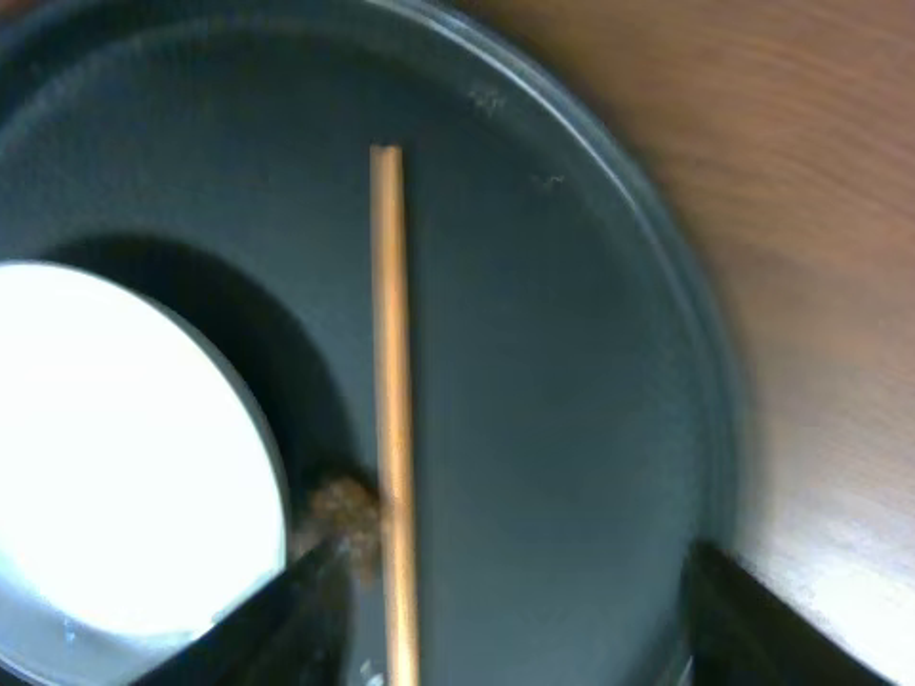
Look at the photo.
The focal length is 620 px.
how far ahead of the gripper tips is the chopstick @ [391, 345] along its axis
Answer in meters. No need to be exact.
0.13
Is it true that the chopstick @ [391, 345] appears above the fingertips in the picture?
yes
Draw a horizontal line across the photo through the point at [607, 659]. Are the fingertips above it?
yes
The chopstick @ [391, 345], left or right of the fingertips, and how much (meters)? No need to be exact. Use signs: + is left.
+0.04
